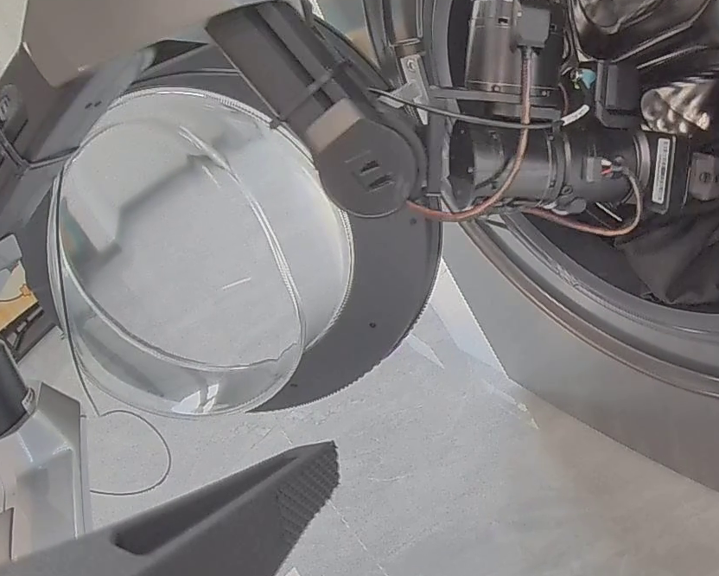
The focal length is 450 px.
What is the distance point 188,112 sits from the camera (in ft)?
1.127

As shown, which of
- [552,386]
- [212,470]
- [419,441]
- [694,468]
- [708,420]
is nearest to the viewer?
[708,420]

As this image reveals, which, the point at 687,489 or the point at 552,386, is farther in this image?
the point at 552,386

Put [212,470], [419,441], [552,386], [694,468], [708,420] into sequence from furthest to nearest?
[212,470] > [419,441] > [552,386] > [694,468] > [708,420]

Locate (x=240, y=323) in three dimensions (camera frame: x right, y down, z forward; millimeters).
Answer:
(-95, 28, 376)

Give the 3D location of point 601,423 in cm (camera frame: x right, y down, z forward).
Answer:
(29.7, 18.7, 51.9)

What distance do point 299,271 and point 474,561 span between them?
0.438 m

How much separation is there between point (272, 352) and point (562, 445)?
1.385ft

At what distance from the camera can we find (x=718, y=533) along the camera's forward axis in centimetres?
36.6

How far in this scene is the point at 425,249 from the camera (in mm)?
422

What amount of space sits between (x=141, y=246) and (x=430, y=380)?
1.825 feet

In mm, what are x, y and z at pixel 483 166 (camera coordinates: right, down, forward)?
(62, -63, 222)

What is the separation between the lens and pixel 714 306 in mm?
247

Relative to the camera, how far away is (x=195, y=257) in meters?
0.362

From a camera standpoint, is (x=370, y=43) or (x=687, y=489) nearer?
(x=370, y=43)

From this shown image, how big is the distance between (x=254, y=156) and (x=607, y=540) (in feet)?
1.794

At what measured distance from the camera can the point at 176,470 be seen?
1.007 meters

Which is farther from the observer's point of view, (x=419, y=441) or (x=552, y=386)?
(x=419, y=441)

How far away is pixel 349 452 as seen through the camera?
78.3 cm

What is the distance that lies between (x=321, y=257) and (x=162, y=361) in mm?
164

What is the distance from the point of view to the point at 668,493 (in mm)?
434

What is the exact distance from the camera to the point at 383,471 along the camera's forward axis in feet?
2.346

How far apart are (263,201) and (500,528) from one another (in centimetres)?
48.8
